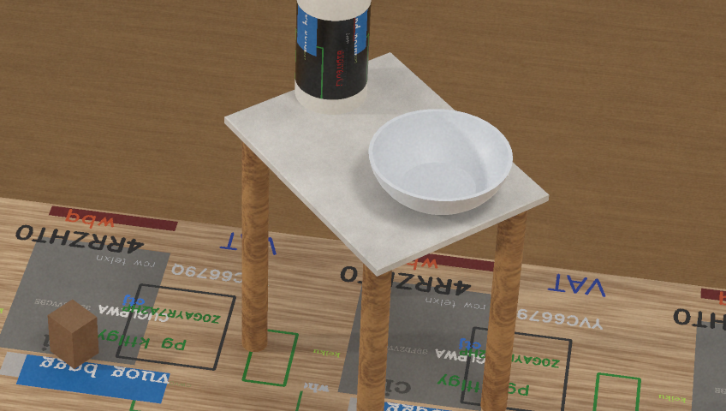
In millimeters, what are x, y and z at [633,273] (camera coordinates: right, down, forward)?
(373, 94, 3237)

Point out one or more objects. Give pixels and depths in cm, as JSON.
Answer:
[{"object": "block", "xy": [73, 334], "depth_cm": 195.8}]

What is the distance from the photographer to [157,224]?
2127mm

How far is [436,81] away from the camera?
3549mm

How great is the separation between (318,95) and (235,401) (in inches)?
11.05

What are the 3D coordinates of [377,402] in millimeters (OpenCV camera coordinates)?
(12, 156, 1849)

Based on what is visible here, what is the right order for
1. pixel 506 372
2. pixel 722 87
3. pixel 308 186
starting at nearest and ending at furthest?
pixel 308 186 → pixel 506 372 → pixel 722 87

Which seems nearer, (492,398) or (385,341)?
(385,341)

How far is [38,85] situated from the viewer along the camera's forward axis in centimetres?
350.9

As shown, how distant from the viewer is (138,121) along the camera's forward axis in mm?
3453

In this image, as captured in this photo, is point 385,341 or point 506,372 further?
point 506,372

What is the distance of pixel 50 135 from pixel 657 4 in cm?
99.2

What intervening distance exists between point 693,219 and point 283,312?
1.393m

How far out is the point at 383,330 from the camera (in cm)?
179.8

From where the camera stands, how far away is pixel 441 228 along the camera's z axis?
5.806 feet

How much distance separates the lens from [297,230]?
3281mm

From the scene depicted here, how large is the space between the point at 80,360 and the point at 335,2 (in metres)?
0.405

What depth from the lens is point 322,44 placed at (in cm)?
182.4
